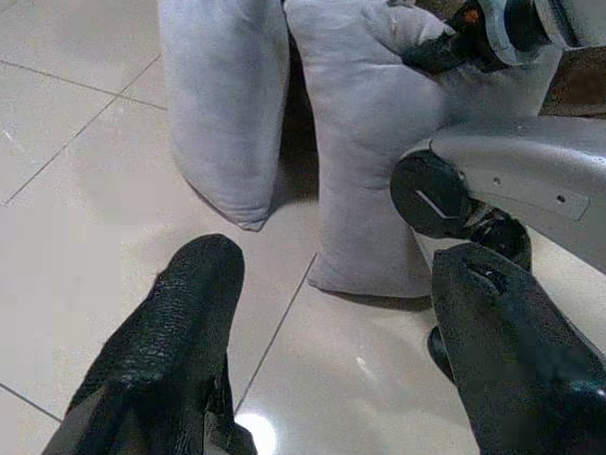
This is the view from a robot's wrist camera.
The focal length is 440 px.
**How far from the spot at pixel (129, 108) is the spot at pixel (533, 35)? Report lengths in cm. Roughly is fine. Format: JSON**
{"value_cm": 83}

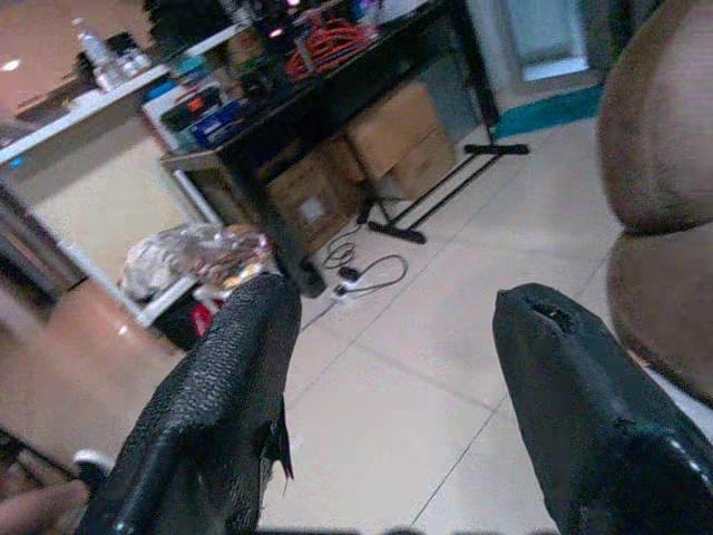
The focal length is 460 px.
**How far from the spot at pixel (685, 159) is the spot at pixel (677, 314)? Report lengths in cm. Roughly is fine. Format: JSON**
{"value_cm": 25}

